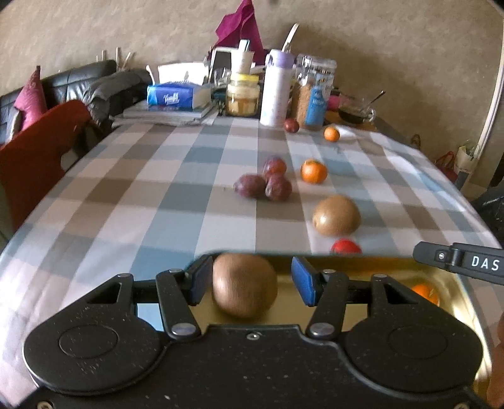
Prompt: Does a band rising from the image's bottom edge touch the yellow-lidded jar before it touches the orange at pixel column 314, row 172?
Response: no

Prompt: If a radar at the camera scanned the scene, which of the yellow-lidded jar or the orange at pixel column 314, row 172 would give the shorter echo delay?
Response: the orange

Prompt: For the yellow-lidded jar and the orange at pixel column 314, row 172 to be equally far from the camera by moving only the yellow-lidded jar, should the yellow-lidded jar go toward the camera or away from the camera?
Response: toward the camera

